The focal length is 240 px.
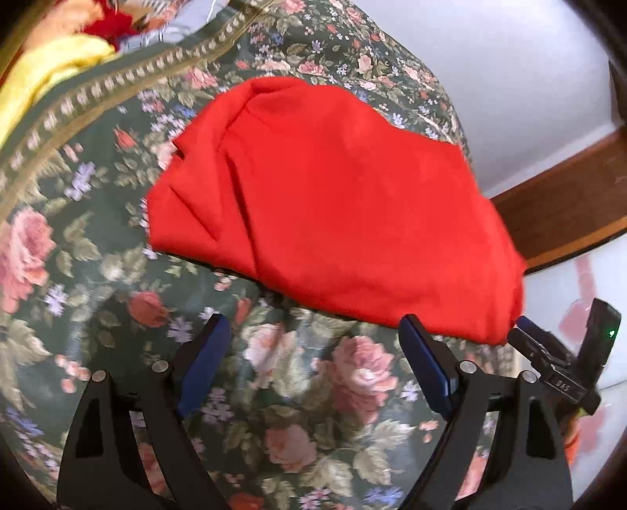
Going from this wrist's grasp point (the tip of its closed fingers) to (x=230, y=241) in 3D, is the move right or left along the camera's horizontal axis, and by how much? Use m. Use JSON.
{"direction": "left", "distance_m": 0.047}

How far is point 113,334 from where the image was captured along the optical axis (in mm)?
78

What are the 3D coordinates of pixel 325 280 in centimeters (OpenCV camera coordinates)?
(0.7, 1.6, 14.1)

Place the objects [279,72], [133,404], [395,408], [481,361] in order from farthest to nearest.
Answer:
1. [279,72]
2. [481,361]
3. [395,408]
4. [133,404]

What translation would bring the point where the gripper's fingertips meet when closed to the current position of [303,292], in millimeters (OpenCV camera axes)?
(-6, -12, 10)

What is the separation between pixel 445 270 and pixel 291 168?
0.148 m

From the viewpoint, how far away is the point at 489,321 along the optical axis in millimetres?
194

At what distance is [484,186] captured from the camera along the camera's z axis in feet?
5.841

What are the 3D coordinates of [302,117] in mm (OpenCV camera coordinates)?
(-10, -115, 182)

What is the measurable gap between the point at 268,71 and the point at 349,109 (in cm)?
15.0

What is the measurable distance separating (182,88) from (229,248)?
20.5cm

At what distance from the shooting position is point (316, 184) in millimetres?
162

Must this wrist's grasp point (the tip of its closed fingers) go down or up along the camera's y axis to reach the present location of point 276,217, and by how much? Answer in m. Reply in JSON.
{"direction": "up", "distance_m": 0.056}

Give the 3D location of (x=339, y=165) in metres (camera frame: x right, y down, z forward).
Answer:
(0.020, -0.067, 0.176)

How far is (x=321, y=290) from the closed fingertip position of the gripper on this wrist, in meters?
0.017

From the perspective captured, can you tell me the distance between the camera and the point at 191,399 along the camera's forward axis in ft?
0.206

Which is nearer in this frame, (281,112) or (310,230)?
(310,230)

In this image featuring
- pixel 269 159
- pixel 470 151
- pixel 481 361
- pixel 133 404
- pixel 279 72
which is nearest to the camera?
pixel 133 404

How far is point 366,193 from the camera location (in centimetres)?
17.7

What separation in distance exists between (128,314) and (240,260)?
70 mm

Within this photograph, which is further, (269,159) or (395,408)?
(269,159)

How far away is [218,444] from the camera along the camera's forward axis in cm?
11.0

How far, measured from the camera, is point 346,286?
0.470ft

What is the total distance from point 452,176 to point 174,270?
0.278m

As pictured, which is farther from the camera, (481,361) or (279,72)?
(279,72)

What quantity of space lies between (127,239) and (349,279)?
0.129 m

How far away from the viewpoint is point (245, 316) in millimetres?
148
